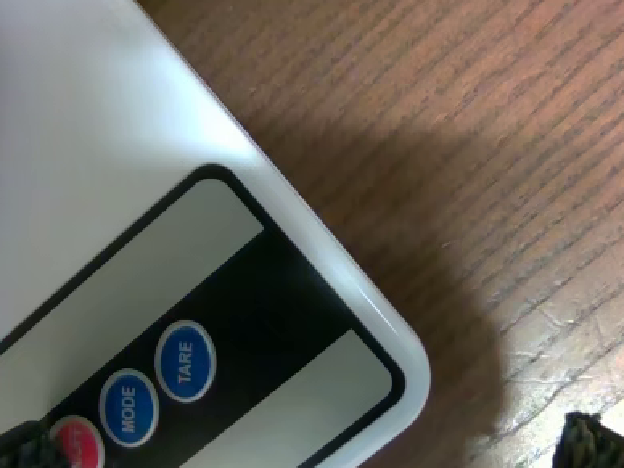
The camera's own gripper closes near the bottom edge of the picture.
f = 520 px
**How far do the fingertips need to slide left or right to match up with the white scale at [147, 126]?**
1.1 inches left

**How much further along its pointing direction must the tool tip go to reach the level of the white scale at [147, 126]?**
about 0.7 inches

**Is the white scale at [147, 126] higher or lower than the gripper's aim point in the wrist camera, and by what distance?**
2.2 inches up

